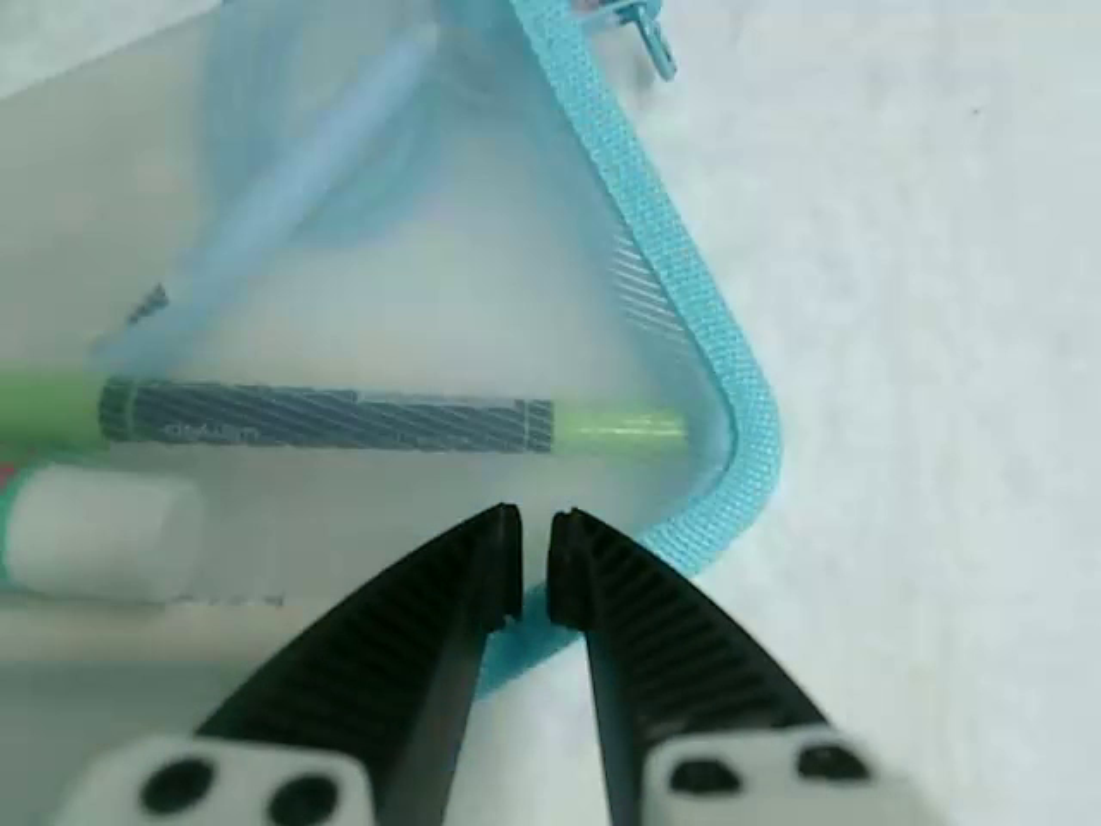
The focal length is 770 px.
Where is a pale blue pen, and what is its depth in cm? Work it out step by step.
Position in the image: (184, 302)
Endpoints: (254, 184), (297, 225)
Apparent span = √((297 - 254)² + (225 - 184)²) = 59 px
Physical span ≈ 1.3 cm
Depth = focal length × physical span / apparent span = 770 × 1.3 / 59 = 17.0 cm
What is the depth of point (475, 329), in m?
0.164
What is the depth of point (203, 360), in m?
0.162
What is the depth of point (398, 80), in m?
0.188
